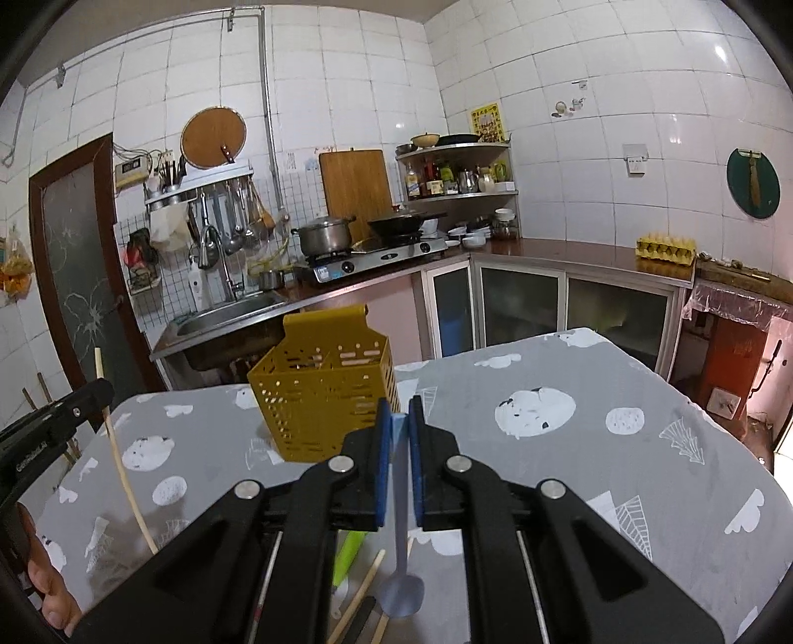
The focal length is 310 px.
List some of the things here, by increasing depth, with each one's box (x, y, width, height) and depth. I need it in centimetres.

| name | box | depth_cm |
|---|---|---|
| green utensil | [332, 531, 35, 59] | 21.1 |
| yellow plastic basket | [248, 305, 150, 157] | 29.4 |
| round wooden cutting board | [181, 107, 65, 62] | 112.2 |
| metal sink | [175, 292, 111, 45] | 114.3 |
| stainless steel pot | [291, 216, 64, 41] | 128.9 |
| gas stove | [296, 238, 151, 46] | 131.6 |
| stainless steel pot | [258, 269, 26, 22] | 141.9 |
| black wok | [368, 211, 78, 28] | 146.8 |
| rectangular wooden cutting board | [319, 150, 73, 93] | 167.6 |

